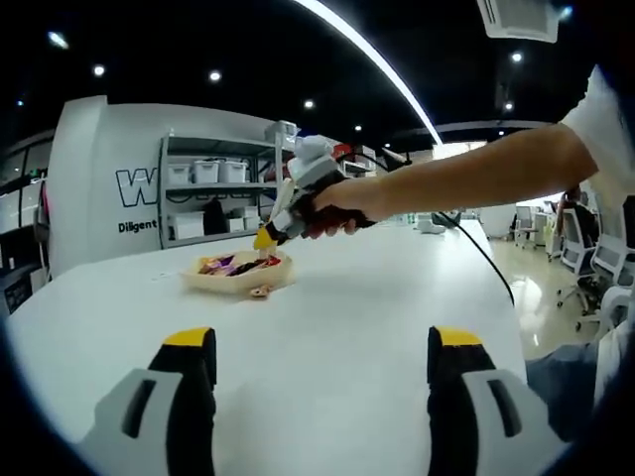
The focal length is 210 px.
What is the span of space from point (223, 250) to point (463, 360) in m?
0.78

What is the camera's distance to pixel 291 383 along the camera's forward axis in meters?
0.12

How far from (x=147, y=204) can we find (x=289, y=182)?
249.8 cm

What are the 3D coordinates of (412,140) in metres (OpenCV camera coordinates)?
(2.428, -2.631, 4.784)

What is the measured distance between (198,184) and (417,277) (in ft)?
6.93

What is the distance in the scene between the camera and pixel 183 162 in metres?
2.05

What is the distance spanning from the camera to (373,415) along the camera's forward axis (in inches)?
3.33

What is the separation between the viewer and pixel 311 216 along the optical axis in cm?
29.9

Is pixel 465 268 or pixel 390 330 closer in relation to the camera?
pixel 390 330

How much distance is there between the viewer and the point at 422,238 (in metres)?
0.71

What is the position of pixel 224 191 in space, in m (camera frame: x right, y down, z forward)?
(-1.236, -0.598, 2.430)

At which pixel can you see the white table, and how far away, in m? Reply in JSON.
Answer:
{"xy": [377, 327], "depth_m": 0.185}

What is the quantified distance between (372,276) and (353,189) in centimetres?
15.9

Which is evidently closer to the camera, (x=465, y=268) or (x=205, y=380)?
(x=205, y=380)

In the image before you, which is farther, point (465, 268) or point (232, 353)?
point (465, 268)

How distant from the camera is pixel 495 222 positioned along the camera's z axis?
11.415ft

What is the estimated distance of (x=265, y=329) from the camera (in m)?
0.19

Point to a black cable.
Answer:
[486,257]

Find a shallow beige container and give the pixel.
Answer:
(238, 273)

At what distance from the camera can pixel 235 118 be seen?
8.585 ft
